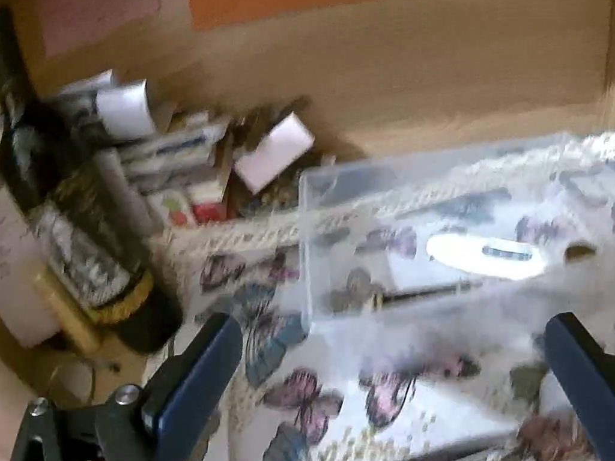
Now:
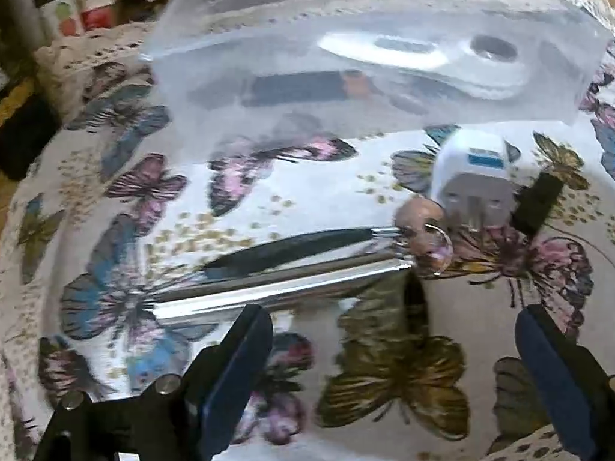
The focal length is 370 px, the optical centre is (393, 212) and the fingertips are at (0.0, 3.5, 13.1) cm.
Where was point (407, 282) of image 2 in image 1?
out of view
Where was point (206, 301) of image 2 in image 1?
out of view
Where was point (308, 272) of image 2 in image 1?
out of view
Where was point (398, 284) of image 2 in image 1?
out of view
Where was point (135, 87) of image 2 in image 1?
[260, 286]
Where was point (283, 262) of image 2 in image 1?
out of view
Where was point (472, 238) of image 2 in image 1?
[570, 434]
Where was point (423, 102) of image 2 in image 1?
[527, 309]
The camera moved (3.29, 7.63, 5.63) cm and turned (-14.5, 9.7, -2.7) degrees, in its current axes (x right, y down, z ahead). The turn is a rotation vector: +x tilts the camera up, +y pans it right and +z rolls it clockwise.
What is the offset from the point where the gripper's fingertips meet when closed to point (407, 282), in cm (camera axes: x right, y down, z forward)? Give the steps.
Same point in image 1: out of view, so can't triangulate
Estimated depth ≈ 13.8 cm
Right of the camera = (x - centre x) · depth / focal length = (407 - 393) · 13.8 / 370 = 0.5 cm
Down from the camera = (y - centre y) · depth / focal length = (282 - 212) · 13.8 / 370 = 2.6 cm
Offset = (right, down, depth) - fingertips = (0.5, 2.6, 13.8) - (0.0, 3.5, 13.1) = (0.5, -0.9, 0.7) cm
Between the fingers? maybe
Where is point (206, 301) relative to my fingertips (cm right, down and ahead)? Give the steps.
Same point in image 1: out of view, so can't triangulate
Estimated depth ≈ 12.4 cm
Right of the camera ≈ -7.1 cm
Down from the camera ≈ 3.4 cm
Offset = (right, down, depth) - fingertips = (-7.1, 3.4, 12.4) - (0.0, 3.5, 13.1) = (-7.1, -0.1, -0.7) cm
Between the fingers? no
